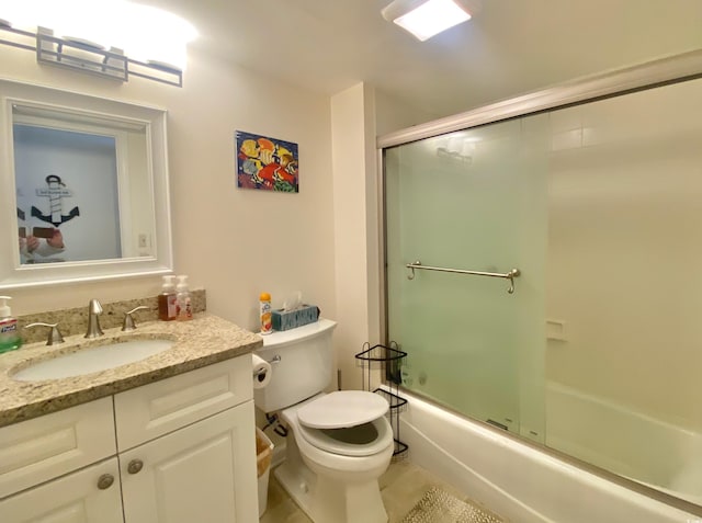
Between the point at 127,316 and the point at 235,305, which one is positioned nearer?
the point at 127,316

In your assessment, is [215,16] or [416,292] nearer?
[215,16]

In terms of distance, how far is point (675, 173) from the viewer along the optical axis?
5.28 feet

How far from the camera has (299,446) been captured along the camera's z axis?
1.36 meters

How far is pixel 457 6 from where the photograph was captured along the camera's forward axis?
3.51ft

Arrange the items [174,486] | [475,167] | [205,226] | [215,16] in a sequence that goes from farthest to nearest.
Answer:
1. [475,167]
2. [205,226]
3. [215,16]
4. [174,486]

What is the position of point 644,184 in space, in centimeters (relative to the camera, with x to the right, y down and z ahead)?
(149, -39, 168)

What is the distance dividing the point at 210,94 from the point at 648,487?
2269 millimetres

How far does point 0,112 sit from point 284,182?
1.02m

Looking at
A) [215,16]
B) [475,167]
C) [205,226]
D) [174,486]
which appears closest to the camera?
[174,486]

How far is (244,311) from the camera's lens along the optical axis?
161 cm

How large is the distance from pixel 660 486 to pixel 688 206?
124 centimetres

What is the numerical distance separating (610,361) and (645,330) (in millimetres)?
238

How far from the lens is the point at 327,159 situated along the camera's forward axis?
6.31 ft

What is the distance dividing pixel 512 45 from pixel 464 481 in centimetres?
199

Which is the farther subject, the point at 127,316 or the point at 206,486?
the point at 127,316

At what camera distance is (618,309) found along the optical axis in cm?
180

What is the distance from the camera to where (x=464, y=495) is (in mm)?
1536

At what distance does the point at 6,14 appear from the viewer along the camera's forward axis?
1009 millimetres

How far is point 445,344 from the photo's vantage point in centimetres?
193

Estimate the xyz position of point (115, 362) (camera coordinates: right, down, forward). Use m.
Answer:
(-0.79, 0.34, 1.11)

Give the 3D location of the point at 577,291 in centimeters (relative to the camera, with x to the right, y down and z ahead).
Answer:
(130, 17, 190)

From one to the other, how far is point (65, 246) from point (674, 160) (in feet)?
8.69
